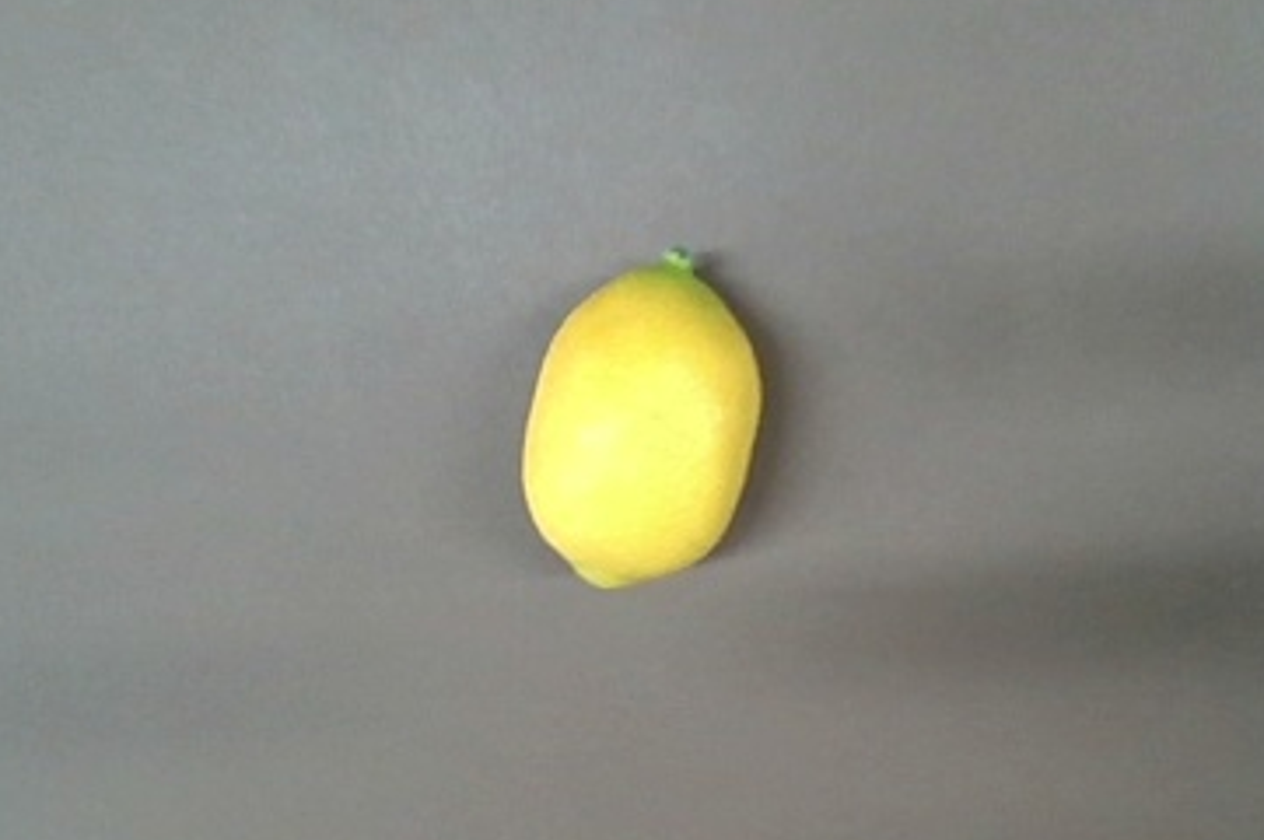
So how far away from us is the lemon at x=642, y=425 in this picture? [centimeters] 35.2
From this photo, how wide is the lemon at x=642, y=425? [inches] 2.4
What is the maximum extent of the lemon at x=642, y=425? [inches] 3.7
